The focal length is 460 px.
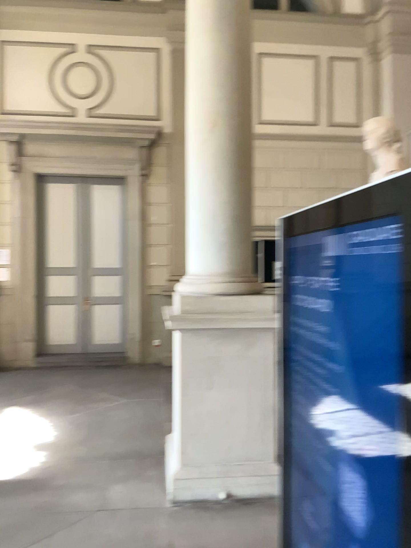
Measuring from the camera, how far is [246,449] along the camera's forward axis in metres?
3.31

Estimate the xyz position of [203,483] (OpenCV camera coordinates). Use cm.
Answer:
(-1, 154, 325)

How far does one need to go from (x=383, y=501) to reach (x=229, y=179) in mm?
2859

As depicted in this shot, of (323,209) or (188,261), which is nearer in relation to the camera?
(323,209)

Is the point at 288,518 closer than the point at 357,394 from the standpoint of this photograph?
No

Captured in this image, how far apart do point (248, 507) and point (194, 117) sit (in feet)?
9.26

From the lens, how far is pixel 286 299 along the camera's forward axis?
1.27 meters

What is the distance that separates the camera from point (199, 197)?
340 centimetres

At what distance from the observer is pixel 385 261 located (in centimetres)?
79

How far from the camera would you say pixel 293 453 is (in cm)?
121

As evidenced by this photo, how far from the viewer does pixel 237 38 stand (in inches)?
138

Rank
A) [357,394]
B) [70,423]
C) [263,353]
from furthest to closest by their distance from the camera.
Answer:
[70,423]
[263,353]
[357,394]

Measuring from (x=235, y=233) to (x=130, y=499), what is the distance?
2.07m

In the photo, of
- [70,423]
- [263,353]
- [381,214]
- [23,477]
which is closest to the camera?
[381,214]

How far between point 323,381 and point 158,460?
3284mm

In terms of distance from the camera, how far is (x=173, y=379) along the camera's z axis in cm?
327

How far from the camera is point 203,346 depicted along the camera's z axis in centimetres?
329

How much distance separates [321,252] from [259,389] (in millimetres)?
2483

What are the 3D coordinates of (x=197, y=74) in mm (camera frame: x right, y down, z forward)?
(-58, -1444, 3414)

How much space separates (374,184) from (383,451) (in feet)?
1.49

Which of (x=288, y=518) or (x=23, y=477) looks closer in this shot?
(x=288, y=518)

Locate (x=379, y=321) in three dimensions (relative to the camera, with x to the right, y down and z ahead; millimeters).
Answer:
(302, 92, 792)

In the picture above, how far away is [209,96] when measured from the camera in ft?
11.2
